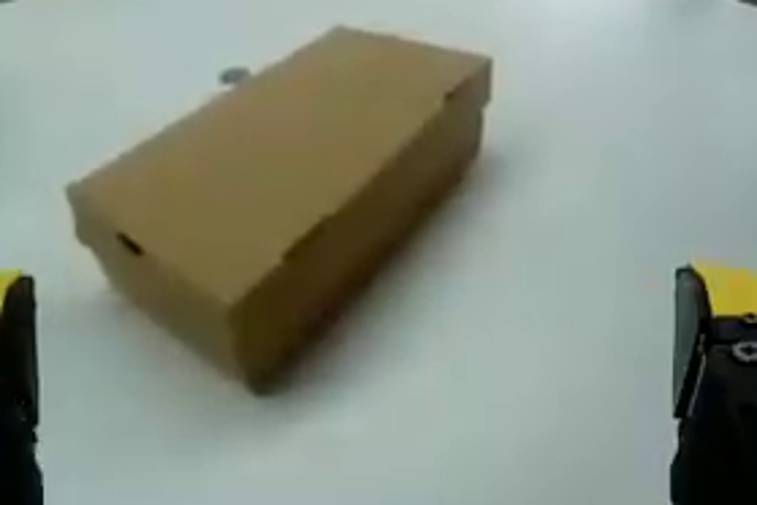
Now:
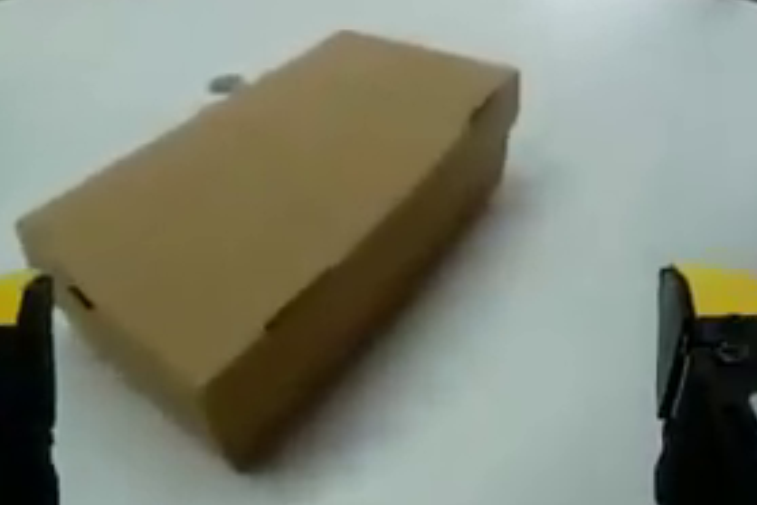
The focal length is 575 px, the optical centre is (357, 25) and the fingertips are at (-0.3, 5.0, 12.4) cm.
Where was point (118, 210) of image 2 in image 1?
[151, 177]
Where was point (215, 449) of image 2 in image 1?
[235, 373]
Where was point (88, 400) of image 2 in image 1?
[117, 340]
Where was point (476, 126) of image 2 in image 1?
[451, 105]
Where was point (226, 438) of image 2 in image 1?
[247, 360]
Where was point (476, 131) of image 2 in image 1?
[452, 109]
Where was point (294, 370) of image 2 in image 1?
[301, 302]
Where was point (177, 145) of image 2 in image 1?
[194, 127]
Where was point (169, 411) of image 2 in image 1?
[191, 344]
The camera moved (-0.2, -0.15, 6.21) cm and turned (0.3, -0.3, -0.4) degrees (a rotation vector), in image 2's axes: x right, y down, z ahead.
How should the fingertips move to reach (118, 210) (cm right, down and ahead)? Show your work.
Same point in image 1: (151, 177)
Lens distortion: too large to triangulate
Depth by eye ≈ 26.6 cm
Right of the camera ≈ -12.3 cm
Down from the camera ≈ 9.5 cm
From the fingertips = (right, down, depth) - fingertips = (-12.3, 9.5, 26.6) - (-0.3, 5.0, 12.4) = (-12.0, 4.5, 14.2) cm
Between the fingers? no
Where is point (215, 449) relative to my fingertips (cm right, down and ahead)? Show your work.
Same point in image 1: (235, 373)
Lens distortion: too large to triangulate
Depth by eye ≈ 21.9 cm
Right of the camera ≈ -6.9 cm
Down from the camera ≈ 20.7 cm
From the fingertips = (right, down, depth) - fingertips = (-6.9, 20.7, 21.9) - (-0.3, 5.0, 12.4) = (-6.6, 15.7, 9.5) cm
Between the fingers? no
